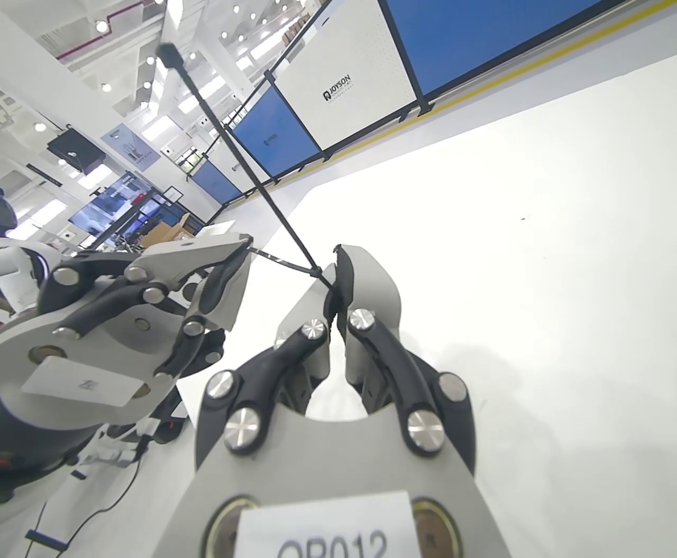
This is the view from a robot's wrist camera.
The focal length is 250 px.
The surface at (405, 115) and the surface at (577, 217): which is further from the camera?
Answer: The surface at (405, 115).
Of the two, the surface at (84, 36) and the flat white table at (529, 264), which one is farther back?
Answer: The surface at (84, 36).
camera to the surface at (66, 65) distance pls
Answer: 12.1 feet.
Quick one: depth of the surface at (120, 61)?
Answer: 13.4 feet.
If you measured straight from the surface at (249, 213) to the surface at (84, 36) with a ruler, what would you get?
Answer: 12.9 feet.
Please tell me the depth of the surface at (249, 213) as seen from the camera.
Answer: 12.0 feet.
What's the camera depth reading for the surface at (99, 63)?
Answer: 12.9 feet.
